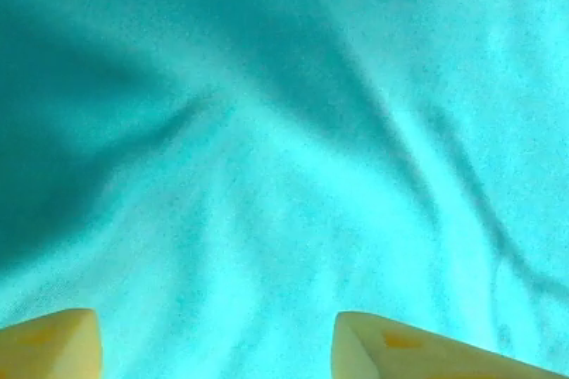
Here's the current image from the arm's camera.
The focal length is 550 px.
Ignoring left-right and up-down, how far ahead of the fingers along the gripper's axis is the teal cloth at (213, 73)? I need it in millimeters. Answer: Around 39 millimeters.
